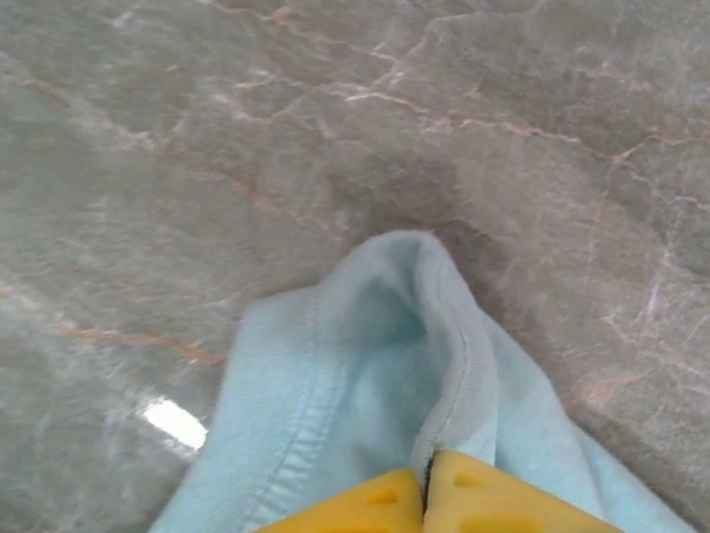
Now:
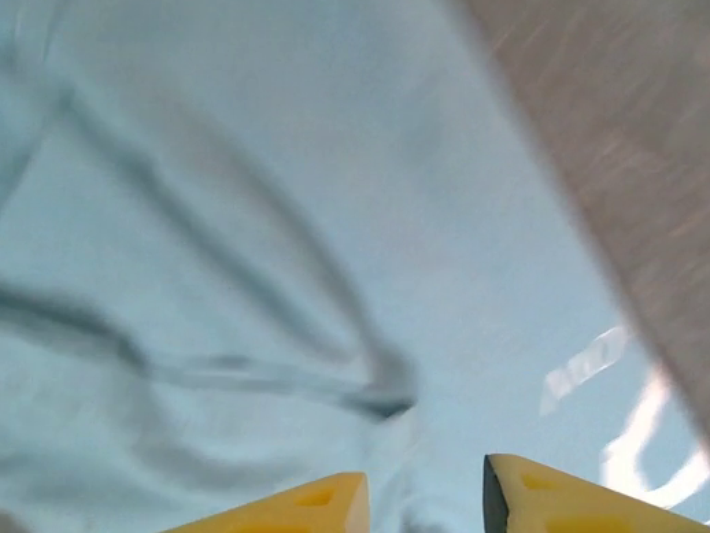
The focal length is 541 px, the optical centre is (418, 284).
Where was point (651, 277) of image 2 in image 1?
out of view
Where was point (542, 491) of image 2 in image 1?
on the gripper
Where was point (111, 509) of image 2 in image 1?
out of view
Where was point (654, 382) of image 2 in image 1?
out of view
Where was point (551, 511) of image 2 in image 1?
on the gripper
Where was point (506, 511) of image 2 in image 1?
on the gripper
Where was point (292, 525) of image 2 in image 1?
on the gripper
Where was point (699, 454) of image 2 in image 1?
out of view
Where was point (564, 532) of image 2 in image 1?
on the gripper
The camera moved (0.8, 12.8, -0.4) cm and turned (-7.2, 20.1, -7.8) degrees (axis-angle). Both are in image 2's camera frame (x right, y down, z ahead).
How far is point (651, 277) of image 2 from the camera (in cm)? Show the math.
In image 1: out of view, so can't triangulate
Depth by eye ≈ 23.2 cm
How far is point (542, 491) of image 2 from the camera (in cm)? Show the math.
In image 1: it moves with the camera, so can't triangulate
Depth by eye ≈ 7.4 cm
